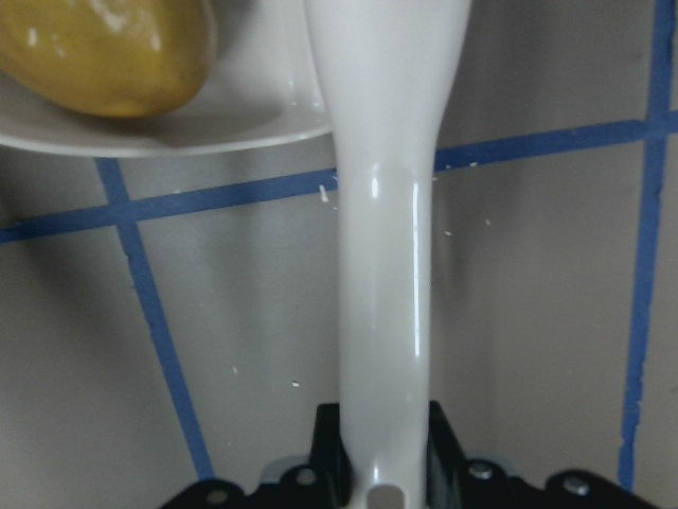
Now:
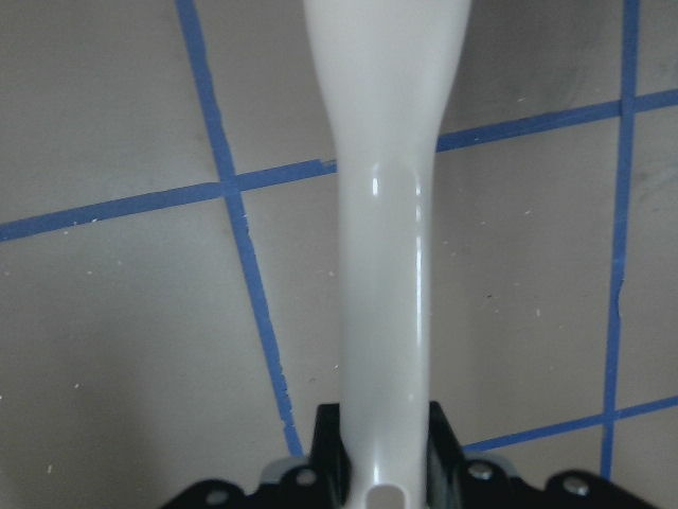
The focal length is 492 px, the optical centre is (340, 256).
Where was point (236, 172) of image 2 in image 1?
[669, 106]
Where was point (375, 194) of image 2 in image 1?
moved
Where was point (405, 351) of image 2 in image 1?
moved
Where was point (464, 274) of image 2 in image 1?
out of view
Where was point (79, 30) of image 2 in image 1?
out of view
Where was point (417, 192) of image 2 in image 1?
moved
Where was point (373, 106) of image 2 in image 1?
moved
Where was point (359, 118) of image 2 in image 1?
moved
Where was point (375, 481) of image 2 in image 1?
moved
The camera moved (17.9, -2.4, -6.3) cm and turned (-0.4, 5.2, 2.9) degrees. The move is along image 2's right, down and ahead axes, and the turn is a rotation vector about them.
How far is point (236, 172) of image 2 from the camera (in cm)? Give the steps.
Match in image 1: (669, 106)
Lens distortion: small
Corrected for the turn = (669, 106) rotated by (0.4, -5.2, -2.9) degrees = (601, 96)
Parallax in x = 601 - 236 = 365 px
Pixels from centre = 601 - 340 = 261 px
Depth = (focal length * move right - pixels from centre * move ahead) / parallax = (492 * 17.9 - 261 * (-6.3)) / 365 = (8806.8 - (-1644.3)) / 365 = 10451.1 / 365 = 28.6 cm
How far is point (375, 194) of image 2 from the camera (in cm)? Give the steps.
Match in image 1: it moved, so can't triangulate
Depth by eye ~ 11.9 cm
